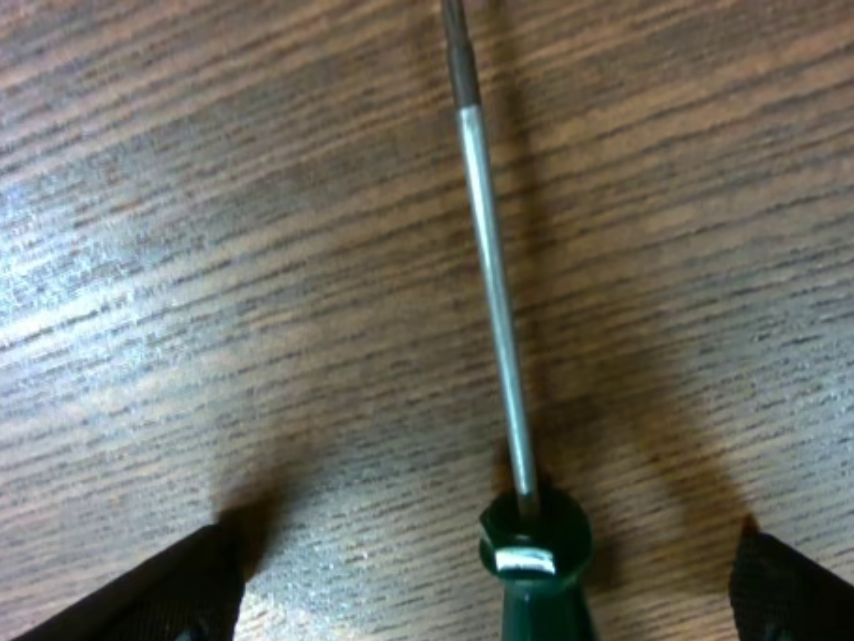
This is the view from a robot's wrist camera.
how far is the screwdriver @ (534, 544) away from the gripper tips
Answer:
Around 0.6 in
